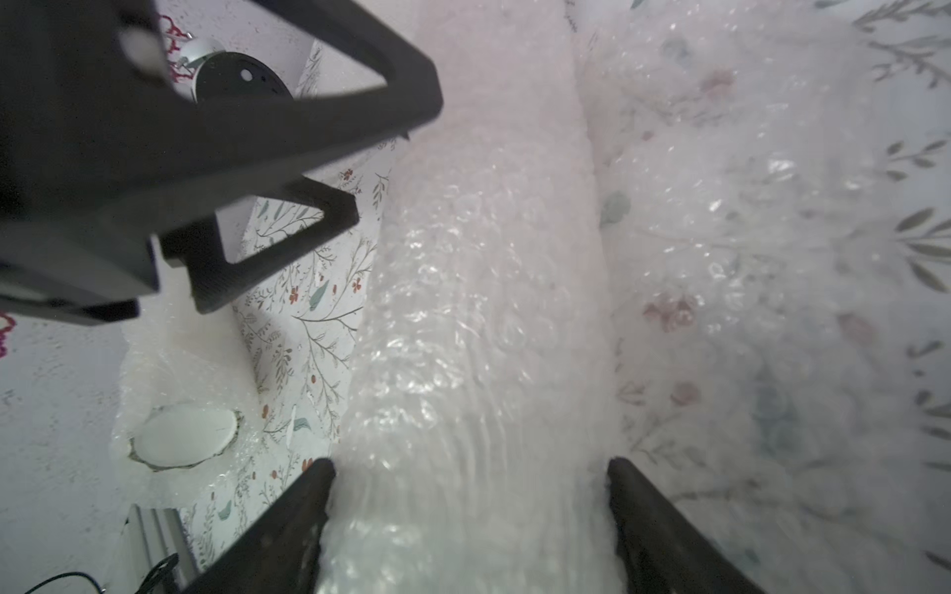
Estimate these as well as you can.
In the direction the gripper is pointing, how far off is the white vase at (183, 438), in cm? 13.4
hmm, the white vase at (183, 438)... left of my hand or right? left
